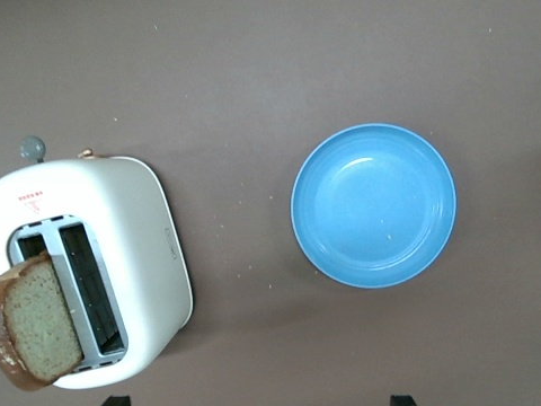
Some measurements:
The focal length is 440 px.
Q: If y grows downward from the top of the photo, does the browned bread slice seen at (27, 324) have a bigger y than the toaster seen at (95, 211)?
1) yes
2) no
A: 1)
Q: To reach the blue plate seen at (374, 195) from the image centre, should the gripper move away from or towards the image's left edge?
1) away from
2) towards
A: 1)
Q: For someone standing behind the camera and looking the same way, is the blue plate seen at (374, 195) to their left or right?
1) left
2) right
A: 2)
